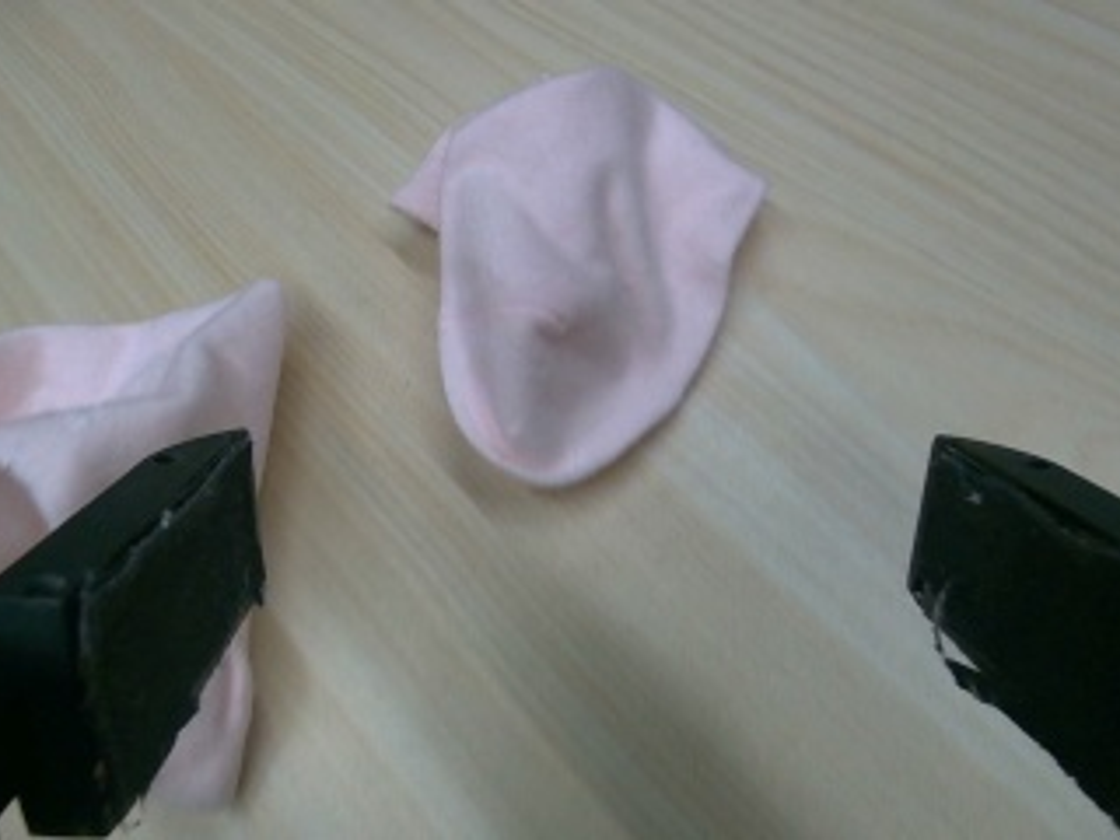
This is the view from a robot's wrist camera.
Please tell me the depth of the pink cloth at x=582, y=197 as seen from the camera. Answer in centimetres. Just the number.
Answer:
16
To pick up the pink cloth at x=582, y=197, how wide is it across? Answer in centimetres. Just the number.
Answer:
8
